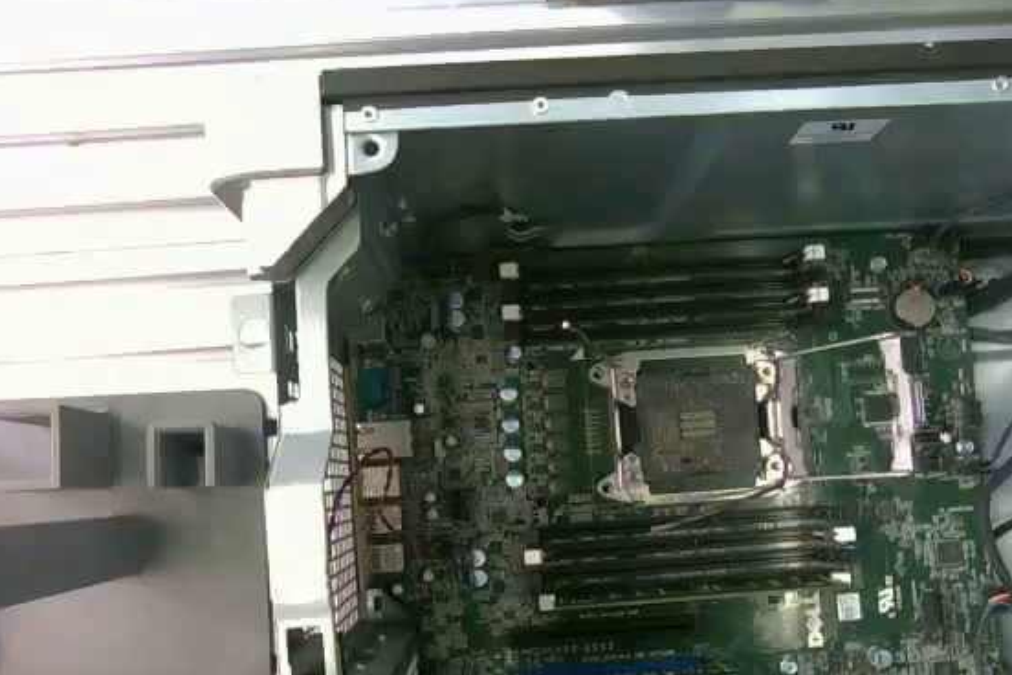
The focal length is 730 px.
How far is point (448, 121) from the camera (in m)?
0.211
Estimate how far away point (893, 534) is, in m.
0.360
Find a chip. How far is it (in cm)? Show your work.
Location: (695, 404)
Opposite edges: (695, 358), (701, 488)
Span in pixels = √((701 - 695)² + (488 - 358)²) = 130 px
Real span ≈ 6.4 cm
Depth = focal length · real span / span in pixels = 730 · 6.4 / 130 = 35.9 cm
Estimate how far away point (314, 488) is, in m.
0.201
